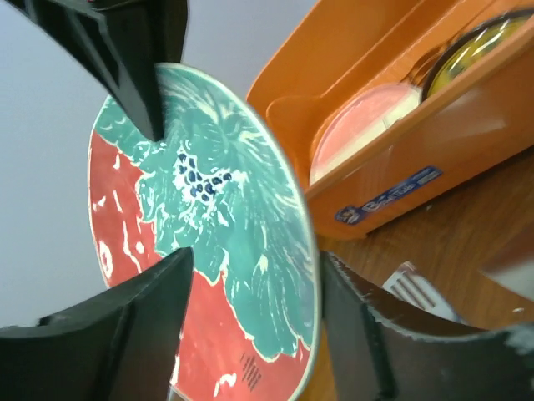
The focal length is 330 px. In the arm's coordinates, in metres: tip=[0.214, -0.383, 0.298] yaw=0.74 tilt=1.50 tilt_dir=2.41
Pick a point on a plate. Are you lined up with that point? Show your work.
Plate: at (214, 188)
Going straight down, the gripper lands at: (267, 260)
Error right in the picture ≈ -0.018 m
Error up in the picture ≈ 0.043 m
Picture right, in the arm's axes = (cos(yaw), sin(yaw)) = (cos(0.74), sin(0.74)) = (0.738, 0.674)
Picture up, in the arm's axes = (-sin(yaw), cos(yaw)) = (-0.674, 0.738)
Move = error right × picture right + error up × picture up = -0.018 × (0.738, 0.674) + 0.043 × (-0.674, 0.738) = (-0.042, 0.020) m
Target = tip + move = (0.214, -0.383) + (-0.042, 0.020) = (0.172, -0.363) m
Distance to move = √((-0.042)² + 0.020²) = 0.047 m
Lined up (within 0.02 m)? 0.047 ≥ 0.02, so no
